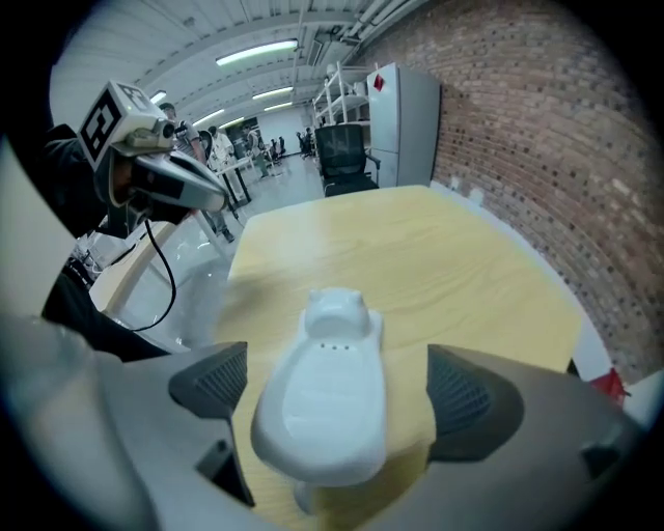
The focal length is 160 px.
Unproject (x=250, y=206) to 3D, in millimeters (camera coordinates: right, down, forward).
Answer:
(-1565, -1147, 2602)

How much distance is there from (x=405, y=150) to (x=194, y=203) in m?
1.70

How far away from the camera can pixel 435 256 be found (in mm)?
225

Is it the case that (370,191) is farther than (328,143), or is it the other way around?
(328,143)

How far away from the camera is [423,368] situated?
0.404ft

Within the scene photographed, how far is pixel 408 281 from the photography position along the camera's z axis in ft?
0.65

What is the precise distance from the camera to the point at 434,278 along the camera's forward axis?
0.20m

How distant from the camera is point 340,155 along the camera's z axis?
4.455 feet

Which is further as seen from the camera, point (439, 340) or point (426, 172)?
point (426, 172)

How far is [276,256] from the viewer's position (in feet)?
0.90

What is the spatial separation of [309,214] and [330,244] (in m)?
0.14

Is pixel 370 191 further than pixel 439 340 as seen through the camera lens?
Yes

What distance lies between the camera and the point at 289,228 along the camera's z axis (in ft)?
1.10

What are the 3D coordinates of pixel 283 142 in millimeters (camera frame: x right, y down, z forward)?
(-2011, -4997, 5059)

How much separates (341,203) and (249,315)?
34.2 centimetres

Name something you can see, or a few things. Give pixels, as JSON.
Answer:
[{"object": "soap dish", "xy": [322, 399]}]

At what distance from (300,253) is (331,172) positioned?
1.57m

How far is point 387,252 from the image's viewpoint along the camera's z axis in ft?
0.80
